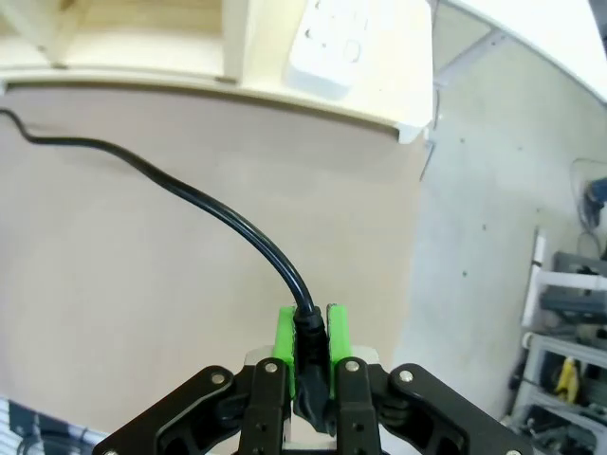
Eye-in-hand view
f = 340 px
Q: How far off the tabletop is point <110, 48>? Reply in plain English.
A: Relative to the tabletop, the height of point <110, 48> is 7.0 cm.
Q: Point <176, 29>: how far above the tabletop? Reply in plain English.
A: Point <176, 29> is 7.0 cm above the tabletop.
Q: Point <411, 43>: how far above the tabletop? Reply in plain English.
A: Measured up from the tabletop, point <411, 43> is at 4.7 cm.
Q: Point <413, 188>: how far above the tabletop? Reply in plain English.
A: Relative to the tabletop, the height of point <413, 188> is 0.0 cm.
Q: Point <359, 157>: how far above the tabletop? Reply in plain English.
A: Point <359, 157> is 0.0 cm above the tabletop.
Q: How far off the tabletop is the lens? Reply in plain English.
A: The camera is 36.9 cm above the tabletop.
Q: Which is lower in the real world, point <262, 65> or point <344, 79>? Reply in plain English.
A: The one that's lower is point <262, 65>.
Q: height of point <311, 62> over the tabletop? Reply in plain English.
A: Measured up from the tabletop, point <311, 62> is at 9.0 cm.
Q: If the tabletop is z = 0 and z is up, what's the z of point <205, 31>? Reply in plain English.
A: Measured up from the tabletop, point <205, 31> is at 7.0 cm.
